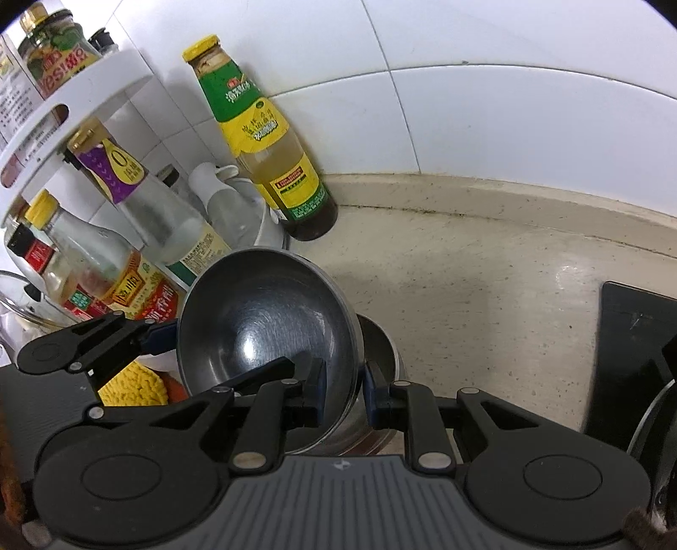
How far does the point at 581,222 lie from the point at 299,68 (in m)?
0.32

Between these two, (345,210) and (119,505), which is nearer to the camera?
(119,505)

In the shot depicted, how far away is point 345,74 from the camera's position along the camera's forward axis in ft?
0.81

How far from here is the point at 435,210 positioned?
0.33 metres

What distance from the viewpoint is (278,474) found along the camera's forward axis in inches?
2.07

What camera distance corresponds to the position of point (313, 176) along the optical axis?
0.34m

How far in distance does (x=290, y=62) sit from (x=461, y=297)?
28.5cm

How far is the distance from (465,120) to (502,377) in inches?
8.70

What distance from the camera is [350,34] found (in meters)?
0.21

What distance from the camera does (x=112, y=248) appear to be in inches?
8.84

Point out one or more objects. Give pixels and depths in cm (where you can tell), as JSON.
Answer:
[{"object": "black stove", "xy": [635, 339]}, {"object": "beige counter", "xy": [466, 296], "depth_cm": 26.9}, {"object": "white rack", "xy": [76, 106]}, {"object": "yellow cloth", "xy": [131, 385], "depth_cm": 34.4}]

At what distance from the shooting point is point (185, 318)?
158mm

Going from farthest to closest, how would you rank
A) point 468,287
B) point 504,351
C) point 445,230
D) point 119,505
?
point 445,230 > point 468,287 > point 504,351 > point 119,505

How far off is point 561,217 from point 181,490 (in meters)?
0.34

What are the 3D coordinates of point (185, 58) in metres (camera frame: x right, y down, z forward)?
(-0.140, -0.213, 0.200)

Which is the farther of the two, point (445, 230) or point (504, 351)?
point (445, 230)

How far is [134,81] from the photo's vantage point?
0.20m

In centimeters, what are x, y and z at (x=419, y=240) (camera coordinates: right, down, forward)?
(8.2, -5.7, 32.4)
